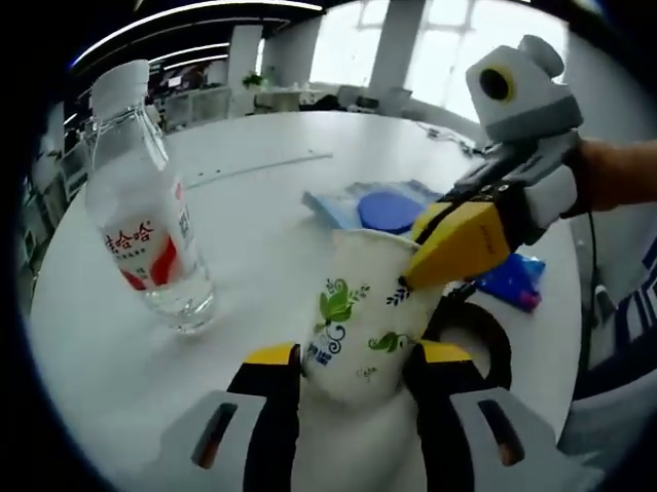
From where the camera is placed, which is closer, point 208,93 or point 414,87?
point 208,93

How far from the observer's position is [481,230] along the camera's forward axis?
0.068 m

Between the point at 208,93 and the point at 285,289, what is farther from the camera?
the point at 208,93

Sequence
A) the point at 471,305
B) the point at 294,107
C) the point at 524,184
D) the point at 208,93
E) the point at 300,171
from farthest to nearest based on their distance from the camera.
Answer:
the point at 294,107
the point at 208,93
the point at 300,171
the point at 471,305
the point at 524,184

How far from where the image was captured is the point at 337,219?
0.225m

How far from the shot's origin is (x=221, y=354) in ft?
0.431

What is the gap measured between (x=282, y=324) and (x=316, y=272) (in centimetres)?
5.9

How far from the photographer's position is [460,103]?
166.8 cm

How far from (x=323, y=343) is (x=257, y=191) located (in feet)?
0.835

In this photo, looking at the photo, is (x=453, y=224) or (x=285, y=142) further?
(x=285, y=142)

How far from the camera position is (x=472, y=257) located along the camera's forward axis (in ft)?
0.235

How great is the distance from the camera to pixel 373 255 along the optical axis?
9.3 centimetres

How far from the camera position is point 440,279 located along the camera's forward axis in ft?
0.260

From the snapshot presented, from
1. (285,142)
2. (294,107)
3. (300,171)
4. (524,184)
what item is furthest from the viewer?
(294,107)

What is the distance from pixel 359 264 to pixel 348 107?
265.6 centimetres

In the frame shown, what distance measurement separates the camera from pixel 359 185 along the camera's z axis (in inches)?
11.76

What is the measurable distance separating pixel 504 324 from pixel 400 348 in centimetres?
17.0

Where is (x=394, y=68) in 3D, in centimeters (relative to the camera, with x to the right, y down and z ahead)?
(78.7, -237.3, 207.3)

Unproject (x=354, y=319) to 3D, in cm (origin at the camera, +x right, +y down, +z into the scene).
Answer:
(1.1, 3.3, 9.2)

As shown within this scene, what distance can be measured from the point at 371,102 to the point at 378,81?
73.5 cm

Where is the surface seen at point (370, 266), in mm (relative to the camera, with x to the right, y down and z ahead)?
(18, 9, 93)

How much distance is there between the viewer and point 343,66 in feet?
8.940

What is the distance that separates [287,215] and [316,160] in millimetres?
190
